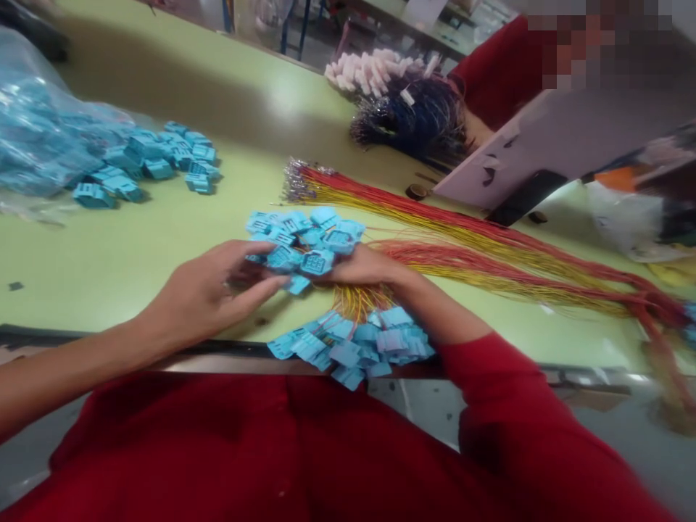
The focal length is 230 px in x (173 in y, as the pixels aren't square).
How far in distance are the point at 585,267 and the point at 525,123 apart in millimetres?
511

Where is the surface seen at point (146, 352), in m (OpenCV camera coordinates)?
(-0.147, 0.088, 0.170)

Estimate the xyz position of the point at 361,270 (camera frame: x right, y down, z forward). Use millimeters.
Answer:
(15, 14, 255)

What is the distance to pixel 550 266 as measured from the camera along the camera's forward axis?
53.6 cm

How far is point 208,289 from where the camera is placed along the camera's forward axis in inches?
6.96

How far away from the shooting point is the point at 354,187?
43.6cm

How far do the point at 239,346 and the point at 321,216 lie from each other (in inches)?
8.42

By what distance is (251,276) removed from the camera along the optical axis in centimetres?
25.4

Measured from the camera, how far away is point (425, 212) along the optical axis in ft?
1.533

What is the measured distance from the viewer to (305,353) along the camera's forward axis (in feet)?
0.737

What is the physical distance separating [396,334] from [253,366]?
167mm

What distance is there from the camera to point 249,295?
0.209 m

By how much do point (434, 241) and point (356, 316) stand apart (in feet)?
0.856

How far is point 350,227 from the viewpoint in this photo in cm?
24.5

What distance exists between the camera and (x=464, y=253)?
17.76 inches

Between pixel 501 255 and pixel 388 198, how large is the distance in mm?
299

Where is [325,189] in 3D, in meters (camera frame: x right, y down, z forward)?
(-0.040, -0.165, 0.402)

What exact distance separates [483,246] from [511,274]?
0.096m
